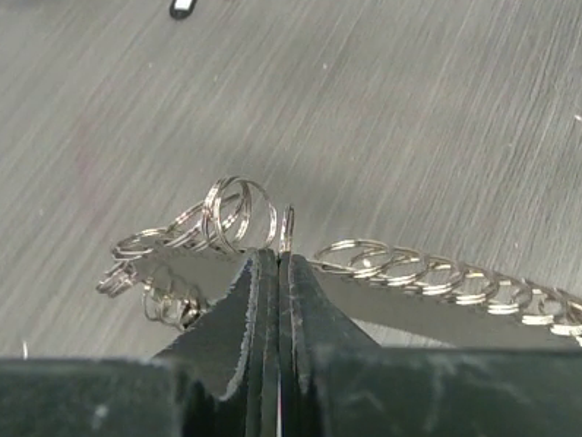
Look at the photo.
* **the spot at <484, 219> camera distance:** 383 mm
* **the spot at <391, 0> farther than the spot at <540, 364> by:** 445 mm
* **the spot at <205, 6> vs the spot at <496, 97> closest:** the spot at <496, 97>
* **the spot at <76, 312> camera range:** 399 mm
